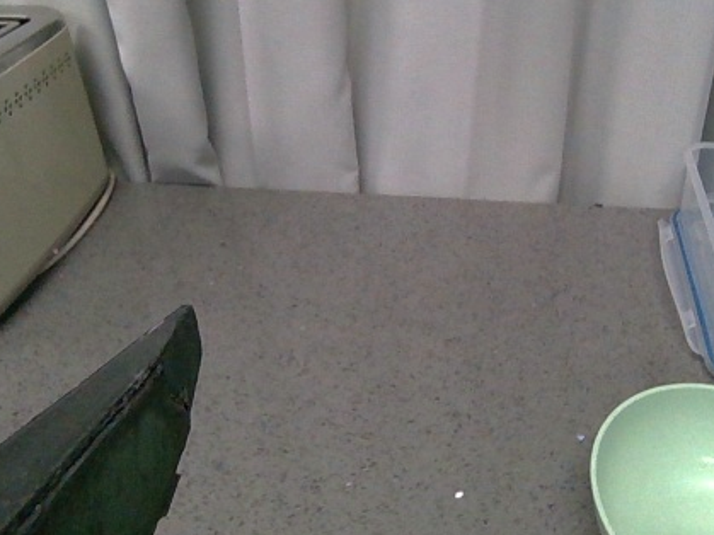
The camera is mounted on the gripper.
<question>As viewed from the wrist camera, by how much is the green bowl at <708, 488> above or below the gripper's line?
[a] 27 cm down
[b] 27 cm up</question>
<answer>[a] 27 cm down</answer>
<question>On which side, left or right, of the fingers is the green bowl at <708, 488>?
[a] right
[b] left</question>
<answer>[a] right</answer>
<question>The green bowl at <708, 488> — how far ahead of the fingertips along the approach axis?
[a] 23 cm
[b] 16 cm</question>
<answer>[b] 16 cm</answer>
